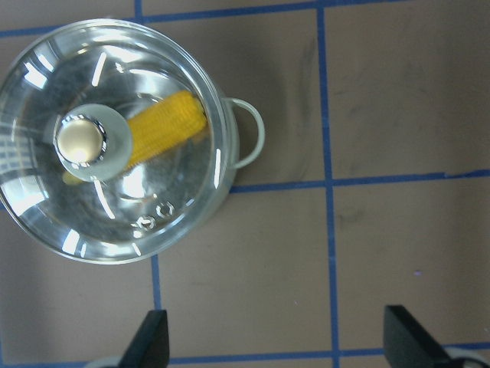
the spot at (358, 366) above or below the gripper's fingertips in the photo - below
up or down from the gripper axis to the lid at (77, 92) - up
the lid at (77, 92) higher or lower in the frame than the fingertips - higher
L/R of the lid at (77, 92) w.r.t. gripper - left
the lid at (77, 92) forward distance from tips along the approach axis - 22.8 cm
